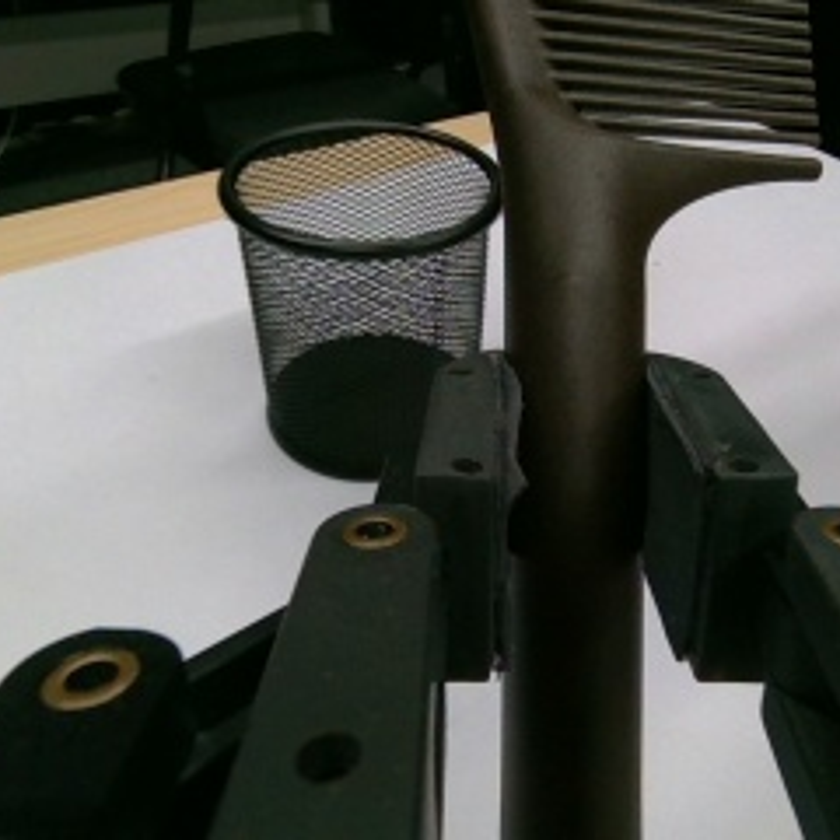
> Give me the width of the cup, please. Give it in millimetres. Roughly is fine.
73
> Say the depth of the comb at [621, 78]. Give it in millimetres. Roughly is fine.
94
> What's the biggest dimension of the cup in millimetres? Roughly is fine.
127
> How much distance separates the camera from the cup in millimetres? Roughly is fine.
281
